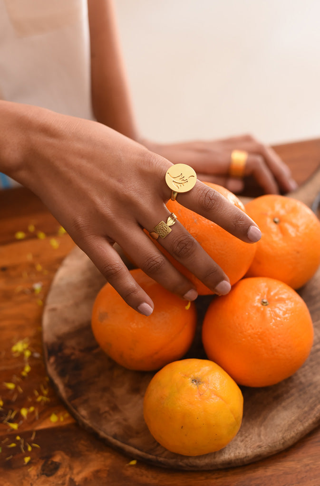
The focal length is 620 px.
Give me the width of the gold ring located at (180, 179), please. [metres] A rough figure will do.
approx. 0.02 m
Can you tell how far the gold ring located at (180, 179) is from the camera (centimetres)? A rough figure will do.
approx. 44 cm
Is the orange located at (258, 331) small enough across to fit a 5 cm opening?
no
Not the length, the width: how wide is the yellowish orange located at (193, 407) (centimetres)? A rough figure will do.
approx. 7 cm
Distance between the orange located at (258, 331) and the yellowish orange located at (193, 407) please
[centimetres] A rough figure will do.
approx. 7 cm
